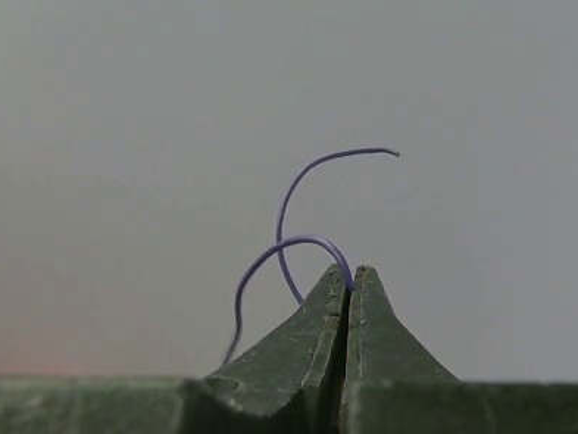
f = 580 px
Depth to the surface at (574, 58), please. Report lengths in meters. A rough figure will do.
0.53

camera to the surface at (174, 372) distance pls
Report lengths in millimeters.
812

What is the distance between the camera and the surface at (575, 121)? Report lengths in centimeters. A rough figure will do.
55

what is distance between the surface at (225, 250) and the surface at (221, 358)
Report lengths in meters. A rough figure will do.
0.16

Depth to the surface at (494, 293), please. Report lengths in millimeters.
653

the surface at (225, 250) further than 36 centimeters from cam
Yes

